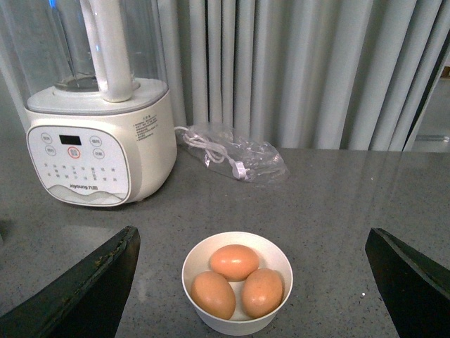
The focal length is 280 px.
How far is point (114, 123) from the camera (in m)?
0.369
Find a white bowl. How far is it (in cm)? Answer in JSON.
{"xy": [272, 258], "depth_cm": 32.8}
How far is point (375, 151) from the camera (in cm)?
66.1
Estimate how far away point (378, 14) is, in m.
0.536
